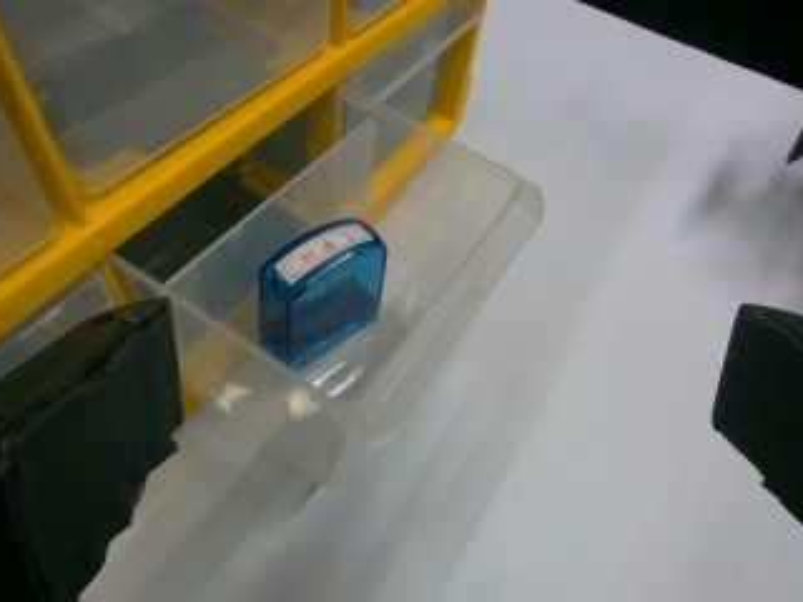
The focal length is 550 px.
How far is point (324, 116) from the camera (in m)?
0.237
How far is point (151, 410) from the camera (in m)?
0.080
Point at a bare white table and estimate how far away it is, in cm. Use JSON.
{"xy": [618, 415], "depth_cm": 27.0}
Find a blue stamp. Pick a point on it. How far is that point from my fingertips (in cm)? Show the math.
Where the fingertips would meet: pixel (443, 337), depth ≈ 11.4 cm
Blue stamp: pixel (322, 292), depth ≈ 20.2 cm
Forward = object depth − fingertip depth = 20.2 − 11.4 = 8.8 cm
Right of the fingertips ≈ -3.7 cm
Down from the fingertips ≈ -1.1 cm
Straight-line distance = √(forward² + right² + down²) = √(8.8² + (-3.7)² + (-1.1)²) = 9.6 cm
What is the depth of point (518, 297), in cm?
30.6
